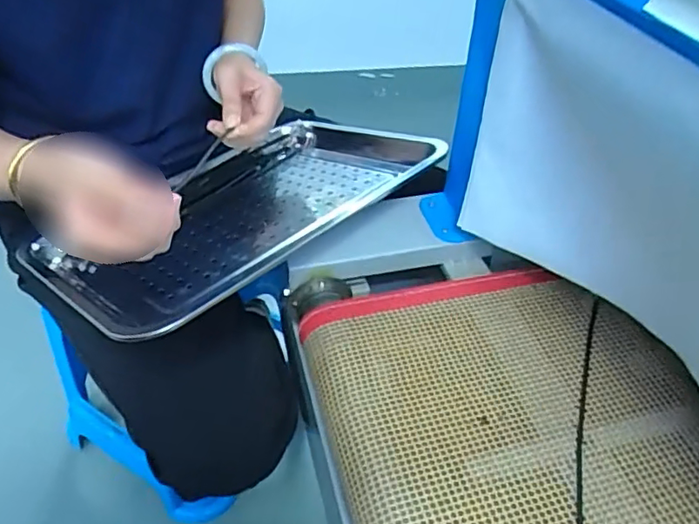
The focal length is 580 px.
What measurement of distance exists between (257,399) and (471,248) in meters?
0.27

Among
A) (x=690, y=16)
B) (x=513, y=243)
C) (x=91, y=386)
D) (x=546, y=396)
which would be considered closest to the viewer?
(x=690, y=16)

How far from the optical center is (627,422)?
0.45 m

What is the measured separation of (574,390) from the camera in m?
0.47

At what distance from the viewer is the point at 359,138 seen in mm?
698

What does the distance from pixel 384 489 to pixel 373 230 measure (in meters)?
0.26

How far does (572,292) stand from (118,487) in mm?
848

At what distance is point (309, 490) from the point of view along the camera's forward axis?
92.5cm

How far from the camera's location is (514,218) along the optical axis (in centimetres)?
54.0

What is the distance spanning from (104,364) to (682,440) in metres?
0.53

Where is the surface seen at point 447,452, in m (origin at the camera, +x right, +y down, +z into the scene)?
(0.076, 0.146, 0.443)

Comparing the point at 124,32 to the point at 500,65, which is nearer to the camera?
the point at 500,65

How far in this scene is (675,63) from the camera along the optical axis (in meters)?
0.32

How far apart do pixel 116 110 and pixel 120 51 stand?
0.08 m

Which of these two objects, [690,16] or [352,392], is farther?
[352,392]

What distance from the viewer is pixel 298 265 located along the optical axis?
547 millimetres

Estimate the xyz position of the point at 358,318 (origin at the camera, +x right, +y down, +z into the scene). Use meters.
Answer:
(0.008, 0.050, 0.518)

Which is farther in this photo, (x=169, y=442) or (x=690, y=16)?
(x=169, y=442)

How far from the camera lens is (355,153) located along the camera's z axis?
27.20 inches

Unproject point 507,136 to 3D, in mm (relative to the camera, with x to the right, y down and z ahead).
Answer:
(142, -113, 519)

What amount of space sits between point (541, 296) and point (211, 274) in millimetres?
308

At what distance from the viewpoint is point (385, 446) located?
45.4cm

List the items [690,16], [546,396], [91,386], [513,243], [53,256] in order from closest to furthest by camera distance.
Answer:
[690,16]
[546,396]
[513,243]
[53,256]
[91,386]
